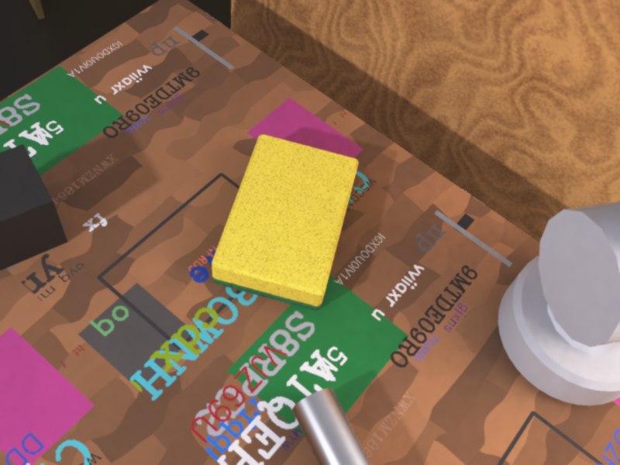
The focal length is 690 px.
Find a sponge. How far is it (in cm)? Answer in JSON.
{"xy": [285, 222], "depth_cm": 45.5}
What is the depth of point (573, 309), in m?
0.382
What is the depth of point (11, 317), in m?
0.427
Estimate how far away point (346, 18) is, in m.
0.609
